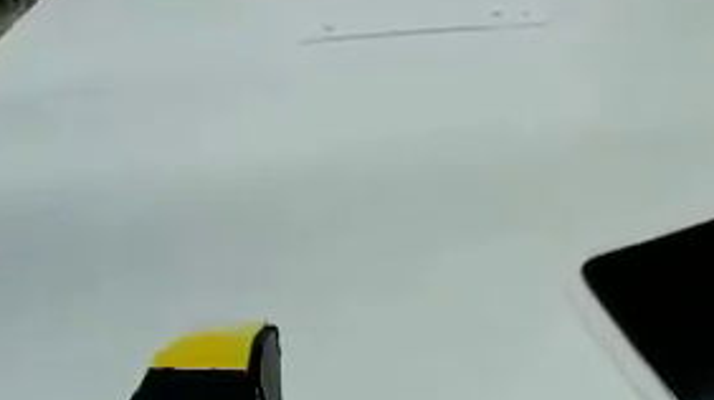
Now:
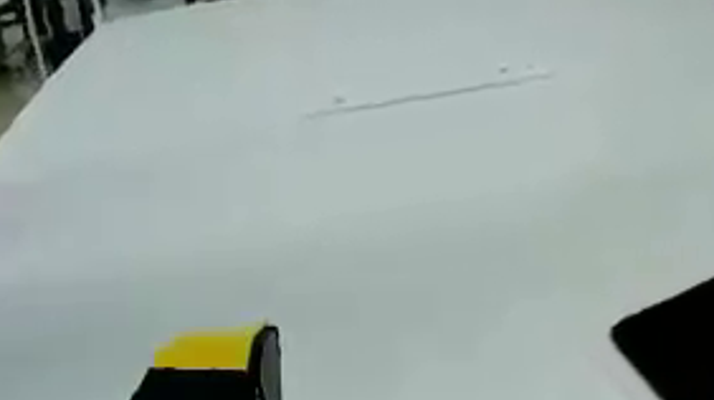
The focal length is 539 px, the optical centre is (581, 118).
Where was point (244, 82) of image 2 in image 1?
[237, 10]
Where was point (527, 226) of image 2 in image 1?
[508, 162]
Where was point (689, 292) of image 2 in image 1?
[669, 240]
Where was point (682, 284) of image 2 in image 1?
[661, 233]
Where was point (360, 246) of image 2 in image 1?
[336, 169]
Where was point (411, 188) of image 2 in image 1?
[393, 118]
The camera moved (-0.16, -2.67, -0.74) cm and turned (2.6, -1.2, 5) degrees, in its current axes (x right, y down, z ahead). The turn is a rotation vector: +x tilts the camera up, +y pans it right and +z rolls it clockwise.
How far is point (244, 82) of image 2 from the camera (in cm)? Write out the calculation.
Same point in image 1: (237, 10)
Lens distortion: too large to triangulate
Depth: about 61.6 cm
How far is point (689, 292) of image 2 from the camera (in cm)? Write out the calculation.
Same point in image 1: (669, 240)
Lens distortion: too large to triangulate
Depth: about 33.4 cm
